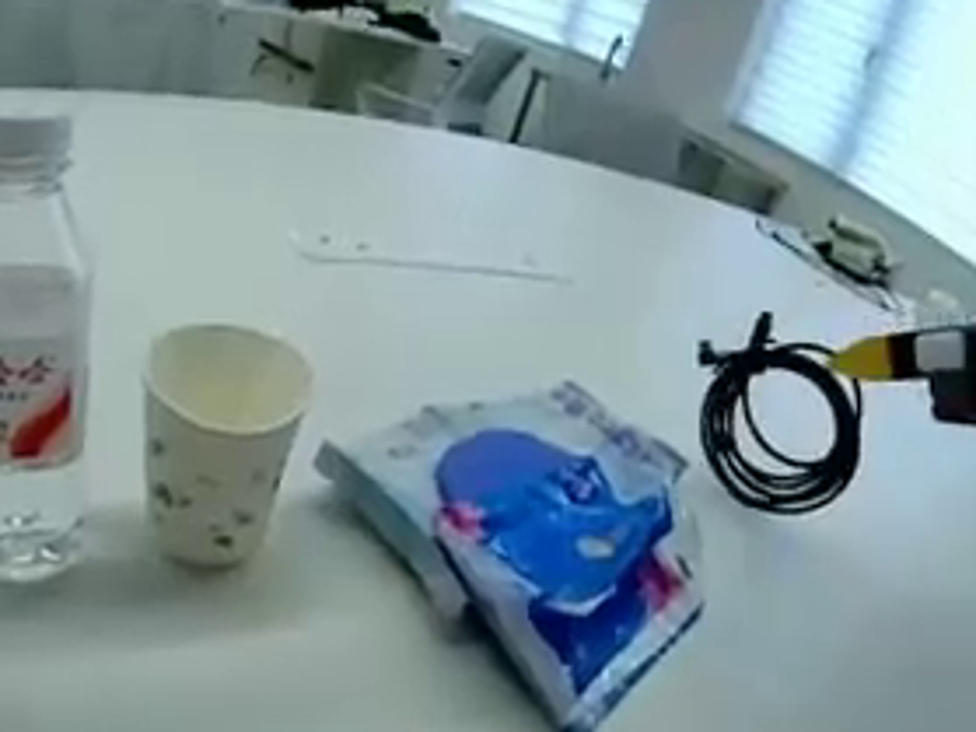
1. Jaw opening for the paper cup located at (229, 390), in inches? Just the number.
2.0
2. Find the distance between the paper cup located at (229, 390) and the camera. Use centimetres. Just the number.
28.9
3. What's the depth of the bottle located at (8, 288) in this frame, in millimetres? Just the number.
189
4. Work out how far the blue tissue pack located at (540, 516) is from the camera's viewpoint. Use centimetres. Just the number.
34.7
